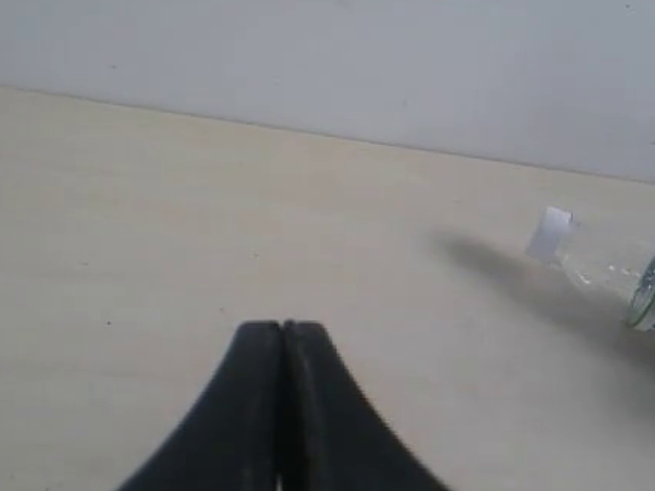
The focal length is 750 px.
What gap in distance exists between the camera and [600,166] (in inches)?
28.65

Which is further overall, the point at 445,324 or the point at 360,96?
the point at 360,96

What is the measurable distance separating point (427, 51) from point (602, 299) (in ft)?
0.775

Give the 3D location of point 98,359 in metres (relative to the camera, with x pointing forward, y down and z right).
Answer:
(0.415, 0.062, -0.126)

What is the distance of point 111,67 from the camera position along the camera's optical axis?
59.1 centimetres

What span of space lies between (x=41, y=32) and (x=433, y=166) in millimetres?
346

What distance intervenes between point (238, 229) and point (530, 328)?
0.697 feet

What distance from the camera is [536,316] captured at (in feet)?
1.787

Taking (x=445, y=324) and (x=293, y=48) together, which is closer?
(x=445, y=324)

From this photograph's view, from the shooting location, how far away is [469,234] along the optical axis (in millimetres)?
601

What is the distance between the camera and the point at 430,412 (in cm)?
45.1

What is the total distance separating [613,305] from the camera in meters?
0.579

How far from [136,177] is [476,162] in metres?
0.316

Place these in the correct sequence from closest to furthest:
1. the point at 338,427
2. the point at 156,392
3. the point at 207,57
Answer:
1. the point at 338,427
2. the point at 156,392
3. the point at 207,57

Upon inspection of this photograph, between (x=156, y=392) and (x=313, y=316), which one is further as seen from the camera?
(x=313, y=316)

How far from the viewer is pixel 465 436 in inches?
17.51

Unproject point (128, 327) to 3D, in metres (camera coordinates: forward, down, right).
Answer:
(0.437, 0.047, -0.116)

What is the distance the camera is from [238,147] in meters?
0.612

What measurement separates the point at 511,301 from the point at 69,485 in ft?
1.065

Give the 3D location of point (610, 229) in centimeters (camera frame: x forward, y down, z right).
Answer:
(66.2, -1.5, 24.0)

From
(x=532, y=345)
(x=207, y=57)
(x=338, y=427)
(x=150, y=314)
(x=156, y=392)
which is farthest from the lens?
(x=207, y=57)

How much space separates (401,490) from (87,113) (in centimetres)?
56.9

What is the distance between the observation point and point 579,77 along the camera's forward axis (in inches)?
25.75
